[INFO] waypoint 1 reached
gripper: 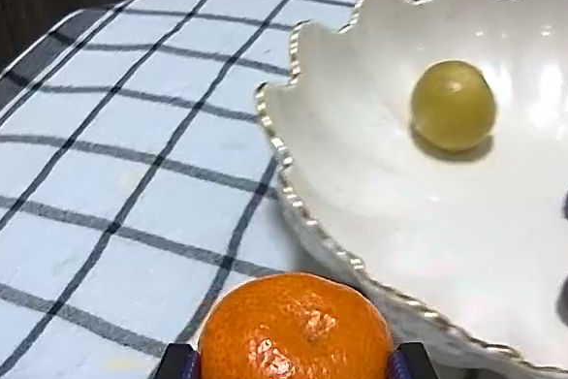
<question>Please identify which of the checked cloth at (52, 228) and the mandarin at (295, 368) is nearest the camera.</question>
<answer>the mandarin</answer>
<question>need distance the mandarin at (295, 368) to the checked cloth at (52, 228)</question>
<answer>approx. 22 cm</answer>
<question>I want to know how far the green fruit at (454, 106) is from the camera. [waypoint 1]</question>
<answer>approx. 30 cm</answer>
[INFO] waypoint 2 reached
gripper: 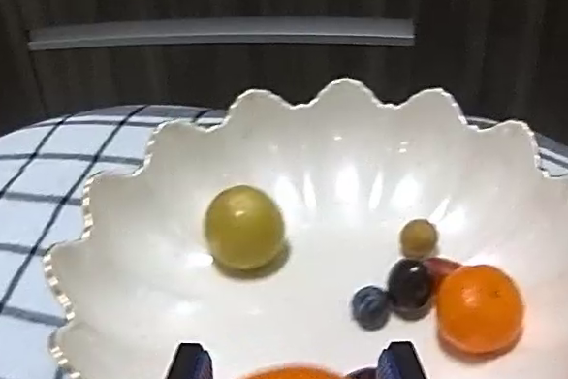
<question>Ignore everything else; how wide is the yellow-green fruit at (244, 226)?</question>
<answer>approx. 5 cm</answer>
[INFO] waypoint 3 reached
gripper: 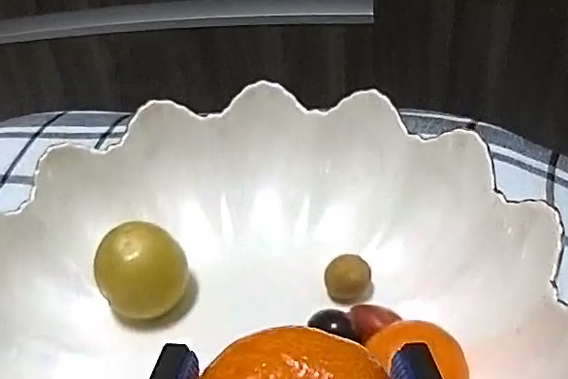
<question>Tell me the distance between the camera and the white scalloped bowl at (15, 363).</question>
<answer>approx. 26 cm</answer>
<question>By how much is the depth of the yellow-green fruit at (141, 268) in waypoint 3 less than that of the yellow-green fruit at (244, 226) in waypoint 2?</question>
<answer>6 cm</answer>
